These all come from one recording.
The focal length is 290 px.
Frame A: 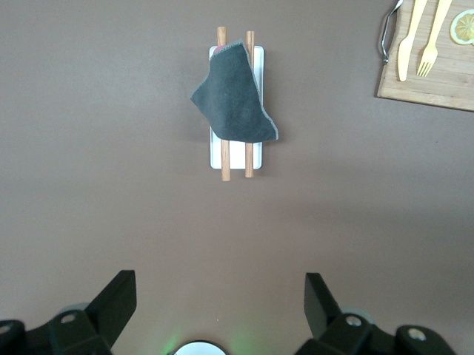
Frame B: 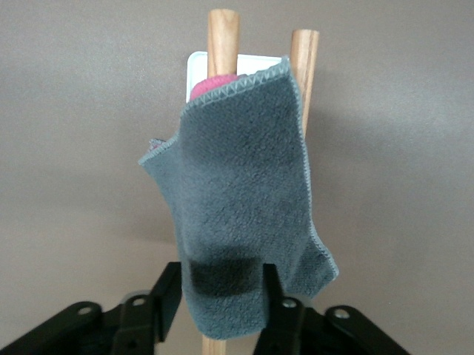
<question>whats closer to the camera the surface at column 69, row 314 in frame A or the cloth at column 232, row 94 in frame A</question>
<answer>surface at column 69, row 314 in frame A</answer>
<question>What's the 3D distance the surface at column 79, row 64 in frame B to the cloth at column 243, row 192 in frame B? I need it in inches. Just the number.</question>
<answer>8.2</answer>
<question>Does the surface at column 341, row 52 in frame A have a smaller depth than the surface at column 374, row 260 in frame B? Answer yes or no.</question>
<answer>No.</answer>
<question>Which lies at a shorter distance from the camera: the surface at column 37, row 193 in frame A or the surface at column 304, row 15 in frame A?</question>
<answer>surface at column 304, row 15 in frame A</answer>
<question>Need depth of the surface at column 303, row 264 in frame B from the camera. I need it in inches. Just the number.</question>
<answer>7.3</answer>
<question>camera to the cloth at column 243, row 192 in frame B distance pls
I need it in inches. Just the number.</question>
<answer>5.8</answer>
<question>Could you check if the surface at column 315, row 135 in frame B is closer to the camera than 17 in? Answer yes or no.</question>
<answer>Yes.</answer>
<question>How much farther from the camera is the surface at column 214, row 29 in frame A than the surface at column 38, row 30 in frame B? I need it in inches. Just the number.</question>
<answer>12.3</answer>
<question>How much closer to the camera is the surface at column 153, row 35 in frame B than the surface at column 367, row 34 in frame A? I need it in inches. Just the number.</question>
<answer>12.0</answer>
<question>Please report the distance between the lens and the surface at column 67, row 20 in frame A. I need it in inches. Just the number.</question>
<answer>22.0</answer>
